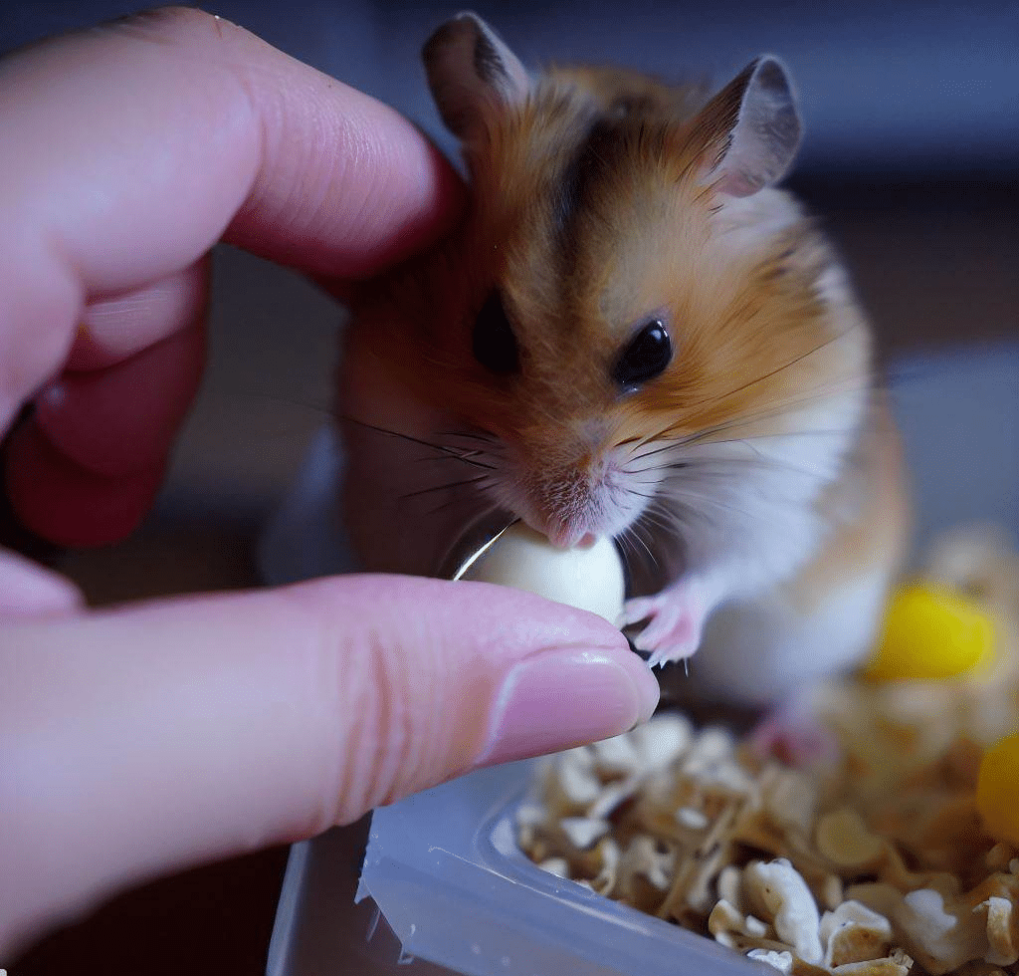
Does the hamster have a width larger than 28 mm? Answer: yes
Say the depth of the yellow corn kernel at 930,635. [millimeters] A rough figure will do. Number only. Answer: 176
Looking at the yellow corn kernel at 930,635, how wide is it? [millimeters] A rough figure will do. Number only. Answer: 11
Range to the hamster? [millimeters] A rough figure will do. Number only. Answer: 130
